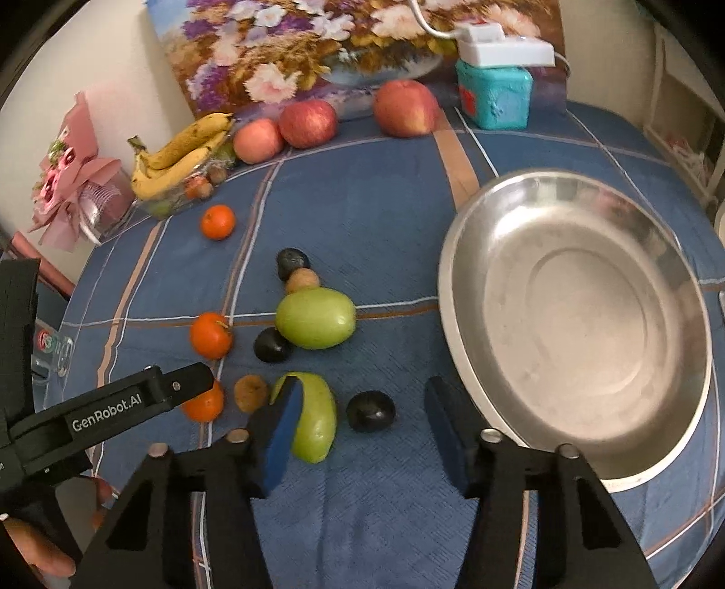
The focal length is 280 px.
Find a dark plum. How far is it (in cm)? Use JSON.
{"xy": [370, 411], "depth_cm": 13.7}
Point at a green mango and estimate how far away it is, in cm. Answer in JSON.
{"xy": [317, 424], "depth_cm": 13.4}
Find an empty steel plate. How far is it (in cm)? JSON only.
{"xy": [576, 317], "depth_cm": 14.5}
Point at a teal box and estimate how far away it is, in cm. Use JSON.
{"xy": [494, 98], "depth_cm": 21.3}
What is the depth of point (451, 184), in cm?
21.0
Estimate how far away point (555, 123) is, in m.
0.241
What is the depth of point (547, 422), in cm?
12.4
